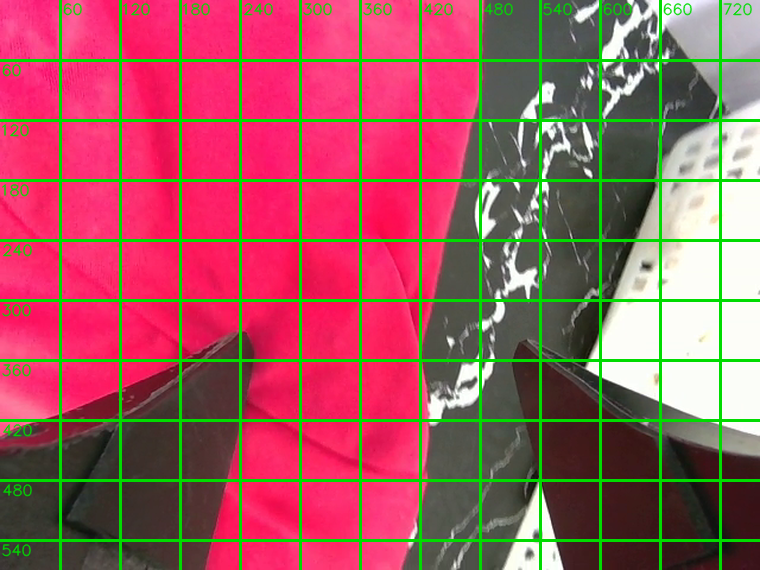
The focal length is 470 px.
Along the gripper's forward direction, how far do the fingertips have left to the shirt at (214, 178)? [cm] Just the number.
3.2

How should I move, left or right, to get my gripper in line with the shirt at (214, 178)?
left

